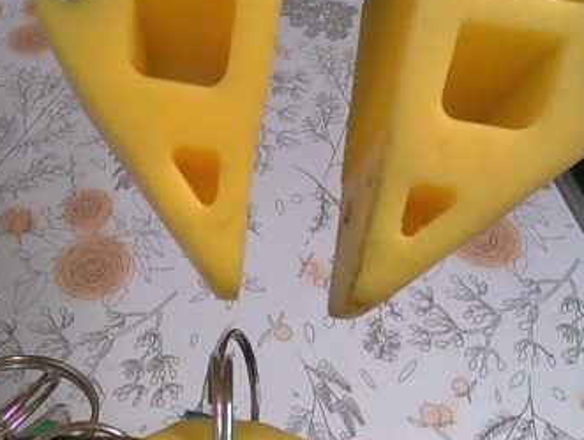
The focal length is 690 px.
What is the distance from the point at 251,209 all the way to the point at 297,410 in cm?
11.8

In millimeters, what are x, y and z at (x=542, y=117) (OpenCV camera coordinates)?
(25, -10, 72)

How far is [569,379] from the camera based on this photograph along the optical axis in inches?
12.60

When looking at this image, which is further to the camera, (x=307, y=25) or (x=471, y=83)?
(x=307, y=25)

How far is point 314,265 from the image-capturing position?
354mm

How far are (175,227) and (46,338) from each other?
270 mm

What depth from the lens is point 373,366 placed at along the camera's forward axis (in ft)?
1.044

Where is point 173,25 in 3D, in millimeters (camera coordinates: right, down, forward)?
(-13, -22, 75)

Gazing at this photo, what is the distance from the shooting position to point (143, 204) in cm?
37.5

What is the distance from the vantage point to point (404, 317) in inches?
13.24

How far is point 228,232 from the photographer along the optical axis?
2.86 inches

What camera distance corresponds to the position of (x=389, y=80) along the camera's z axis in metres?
0.076

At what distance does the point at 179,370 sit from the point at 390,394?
0.094m

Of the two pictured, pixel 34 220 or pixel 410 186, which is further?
pixel 34 220

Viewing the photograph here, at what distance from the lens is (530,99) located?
0.248 feet

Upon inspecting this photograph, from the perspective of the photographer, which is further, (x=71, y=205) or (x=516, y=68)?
(x=71, y=205)

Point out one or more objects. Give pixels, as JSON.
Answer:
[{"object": "ring", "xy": [224, 396]}]
